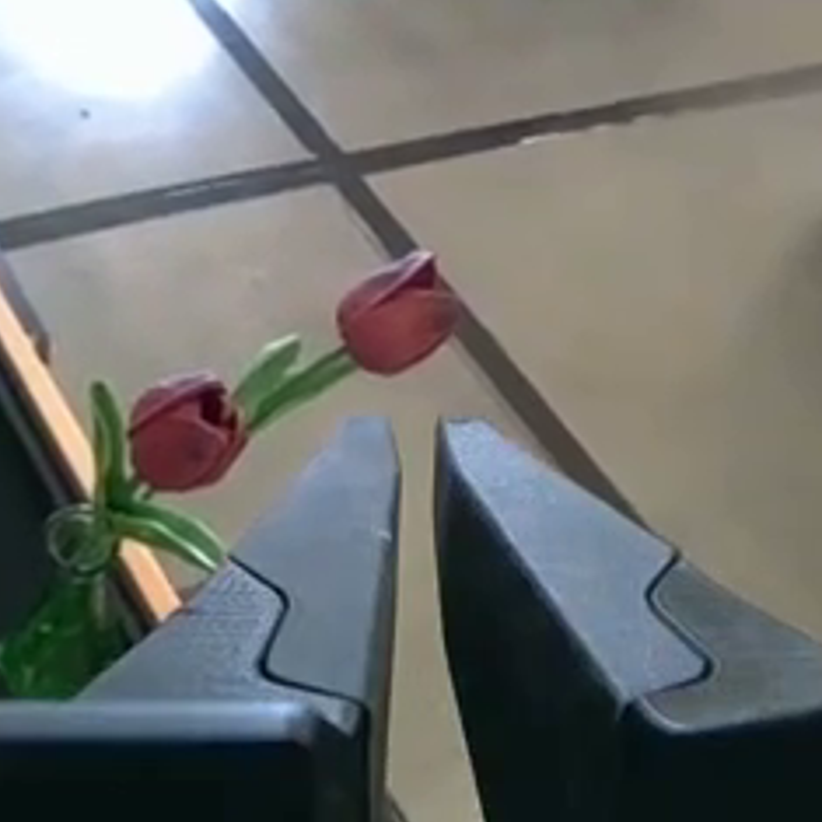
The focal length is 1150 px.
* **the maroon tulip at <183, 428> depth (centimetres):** 33.4
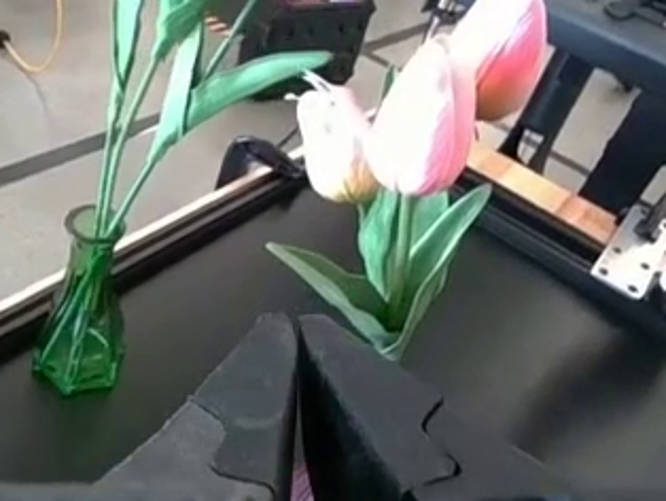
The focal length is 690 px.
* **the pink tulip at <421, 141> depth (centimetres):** 19.6
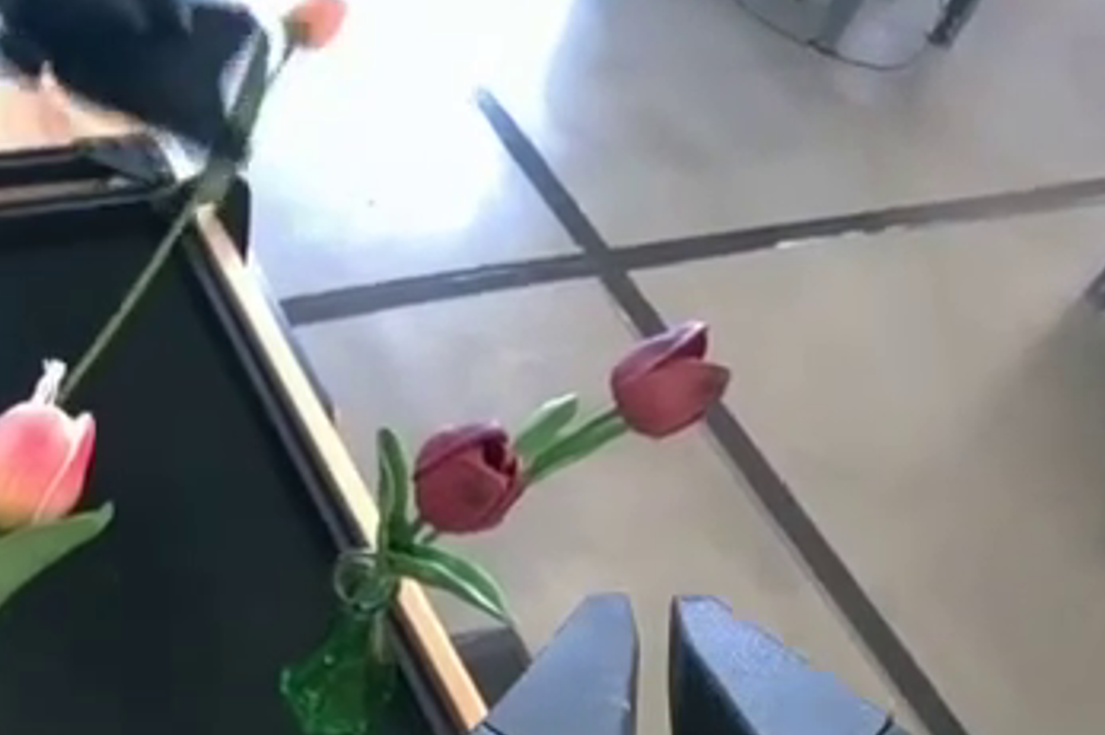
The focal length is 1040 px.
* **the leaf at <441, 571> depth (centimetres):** 40.0
